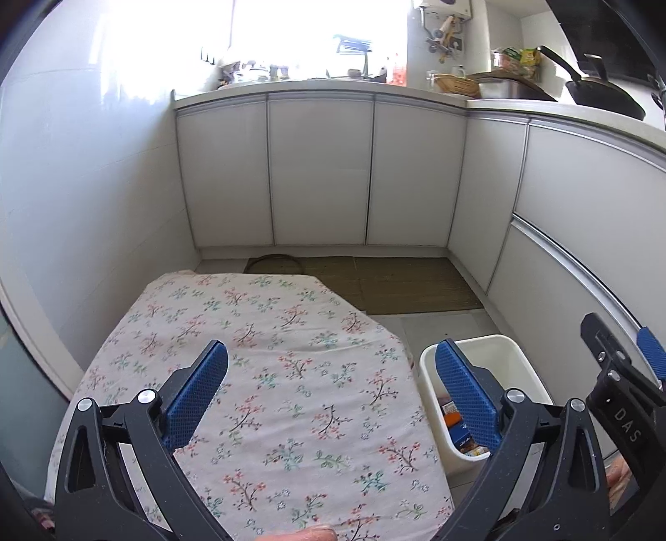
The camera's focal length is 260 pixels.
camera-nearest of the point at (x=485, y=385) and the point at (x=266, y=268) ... the point at (x=485, y=385)
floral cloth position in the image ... (x=266, y=374)
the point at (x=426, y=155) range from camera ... 0.904 metres
